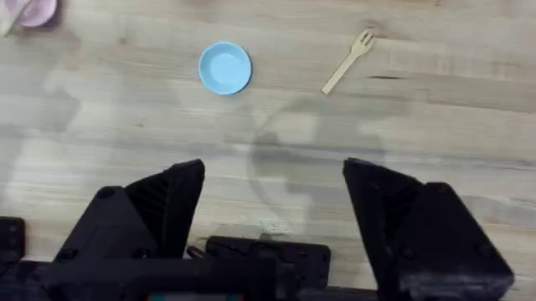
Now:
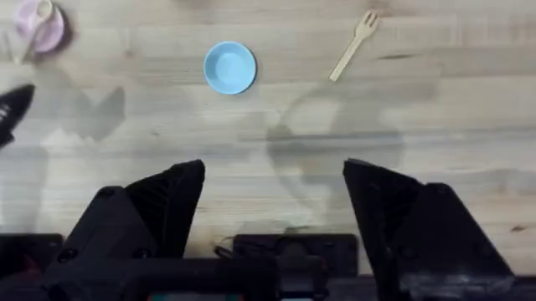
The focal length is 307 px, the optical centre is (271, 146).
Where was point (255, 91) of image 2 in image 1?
[247, 94]
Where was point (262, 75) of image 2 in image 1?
[256, 79]
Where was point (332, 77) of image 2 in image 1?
[325, 89]
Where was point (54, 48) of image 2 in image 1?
[41, 25]
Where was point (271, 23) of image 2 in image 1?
[271, 30]
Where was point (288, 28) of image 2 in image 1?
[287, 37]
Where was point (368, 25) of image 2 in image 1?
[363, 44]
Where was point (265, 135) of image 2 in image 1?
[251, 138]
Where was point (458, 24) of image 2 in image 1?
[446, 54]
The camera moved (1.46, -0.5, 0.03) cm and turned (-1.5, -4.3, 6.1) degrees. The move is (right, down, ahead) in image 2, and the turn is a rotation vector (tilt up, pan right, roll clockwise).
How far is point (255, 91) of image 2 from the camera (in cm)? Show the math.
In image 1: (247, 94)
Lens distortion: small
Without the rotation = (247, 94) rotated by (1.5, 4.3, -6.1) degrees = (264, 88)
Parallax in x = 264 - 255 = 9 px, too small to triangulate
Depth ≈ 47.3 cm
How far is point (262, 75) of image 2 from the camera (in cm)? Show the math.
In image 1: (256, 79)
Lens distortion: small
Without the rotation = (256, 79) rotated by (1.5, 4.3, -6.1) degrees = (271, 71)
Parallax in x = 271 - 262 = 9 px, too small to triangulate
Depth ≈ 46.9 cm
